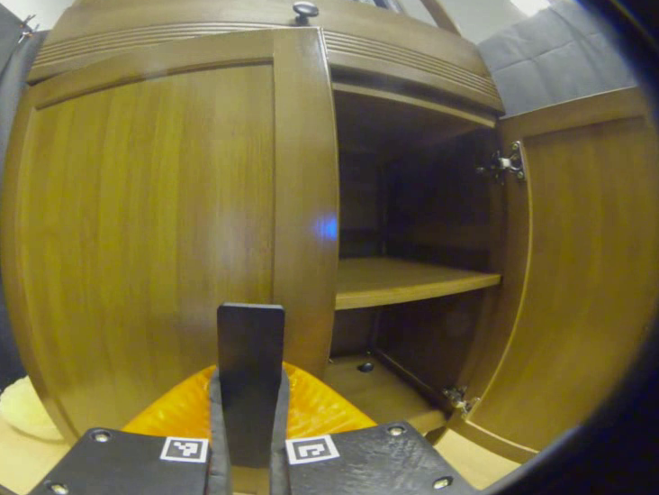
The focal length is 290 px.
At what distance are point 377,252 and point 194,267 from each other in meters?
0.485

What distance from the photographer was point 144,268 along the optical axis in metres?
0.161

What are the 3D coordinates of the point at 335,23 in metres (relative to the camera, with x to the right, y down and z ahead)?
(0.035, -0.303, 0.255)

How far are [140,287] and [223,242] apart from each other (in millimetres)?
70

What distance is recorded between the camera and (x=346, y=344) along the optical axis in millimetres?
623

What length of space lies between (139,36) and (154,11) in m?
0.058

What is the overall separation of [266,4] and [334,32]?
9.3cm

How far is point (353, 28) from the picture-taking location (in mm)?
266

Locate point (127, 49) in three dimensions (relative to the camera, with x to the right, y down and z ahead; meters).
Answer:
(-0.183, -0.228, 0.167)

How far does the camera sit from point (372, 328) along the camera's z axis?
639 millimetres

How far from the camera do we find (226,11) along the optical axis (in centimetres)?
20.5

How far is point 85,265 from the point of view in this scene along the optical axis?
0.503ft

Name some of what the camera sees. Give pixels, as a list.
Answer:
- bare shelf (406,280)

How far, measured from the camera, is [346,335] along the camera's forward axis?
0.618 m

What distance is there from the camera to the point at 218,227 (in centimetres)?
16.4
